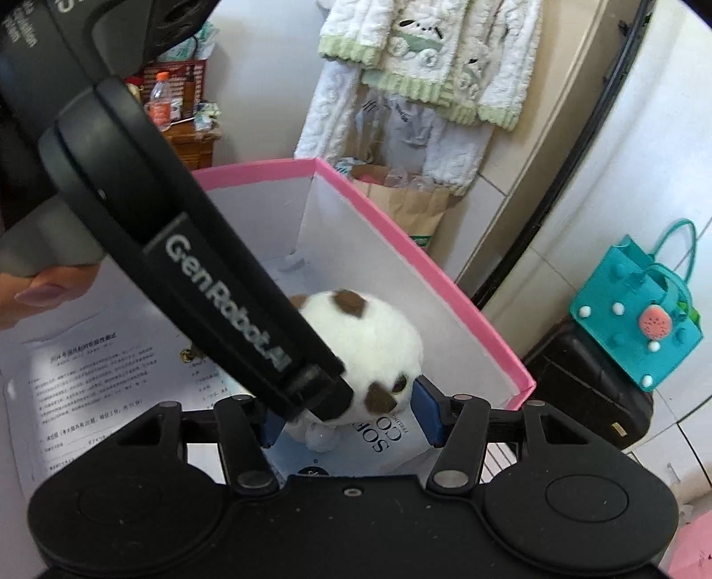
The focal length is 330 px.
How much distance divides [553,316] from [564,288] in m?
0.09

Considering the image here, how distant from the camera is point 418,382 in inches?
5.27

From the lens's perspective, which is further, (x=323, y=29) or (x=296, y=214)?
(x=323, y=29)

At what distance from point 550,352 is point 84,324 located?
79.9 cm

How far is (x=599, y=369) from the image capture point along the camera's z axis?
0.56 meters

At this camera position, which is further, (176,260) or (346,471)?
(346,471)

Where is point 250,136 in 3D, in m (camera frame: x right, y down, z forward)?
(-0.416, -0.710, 1.188)

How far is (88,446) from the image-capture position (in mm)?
150

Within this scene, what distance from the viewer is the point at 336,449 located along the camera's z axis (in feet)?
0.60

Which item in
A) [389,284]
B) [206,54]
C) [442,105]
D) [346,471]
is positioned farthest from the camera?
[206,54]

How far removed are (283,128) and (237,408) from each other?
1408 mm

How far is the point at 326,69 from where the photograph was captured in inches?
24.61

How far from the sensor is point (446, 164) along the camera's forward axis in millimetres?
961

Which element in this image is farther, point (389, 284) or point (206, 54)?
point (206, 54)

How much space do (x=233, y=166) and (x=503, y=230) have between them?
107.9 centimetres

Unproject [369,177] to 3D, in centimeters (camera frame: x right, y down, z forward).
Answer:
(5.8, -42.9, 101.7)

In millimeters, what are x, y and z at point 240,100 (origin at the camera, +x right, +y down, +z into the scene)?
(-431, -806, 1048)

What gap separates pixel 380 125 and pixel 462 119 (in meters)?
0.54

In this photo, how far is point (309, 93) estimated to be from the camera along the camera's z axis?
3.758 ft

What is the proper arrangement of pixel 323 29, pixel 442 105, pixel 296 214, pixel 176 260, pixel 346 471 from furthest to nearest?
pixel 442 105, pixel 323 29, pixel 296 214, pixel 346 471, pixel 176 260

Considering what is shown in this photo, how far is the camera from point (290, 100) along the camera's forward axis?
113.8cm

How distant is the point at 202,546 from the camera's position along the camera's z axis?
0.04m

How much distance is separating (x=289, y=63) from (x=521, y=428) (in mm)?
1383
